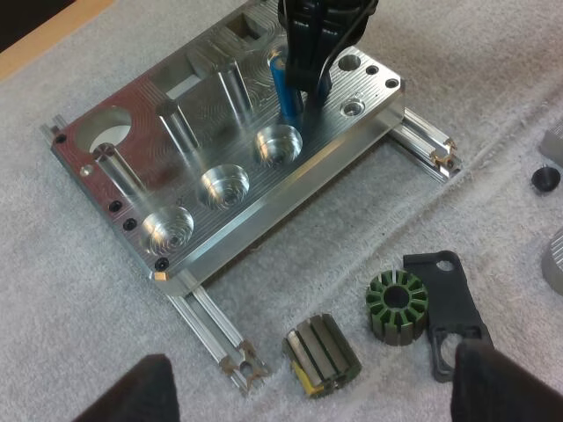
- deeper of the spot at pixel x=131, y=66 and the spot at pixel x=221, y=163: The spot at pixel x=131, y=66
- lens-to-spot at pixel x=198, y=256 distance: 36.6 cm
- camera range to the spot at pixel x=85, y=115: 44.8 cm
- the spot at pixel x=107, y=33 depth: 58.0 cm
- range to the spot at pixel x=119, y=35: 57.5 cm
- depth reading for the spot at pixel x=396, y=241: 39.7 cm
